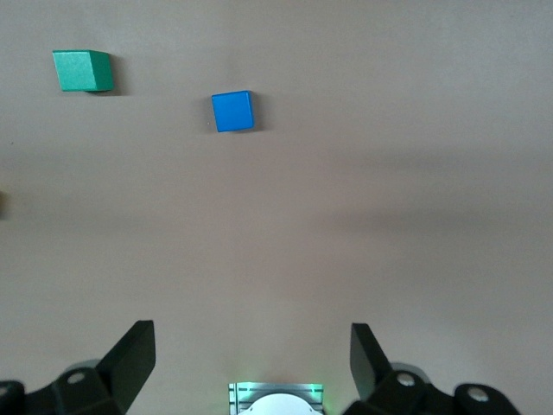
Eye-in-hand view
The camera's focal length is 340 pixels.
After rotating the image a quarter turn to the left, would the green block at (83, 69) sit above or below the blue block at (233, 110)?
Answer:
below
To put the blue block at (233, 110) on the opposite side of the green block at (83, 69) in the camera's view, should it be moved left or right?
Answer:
left
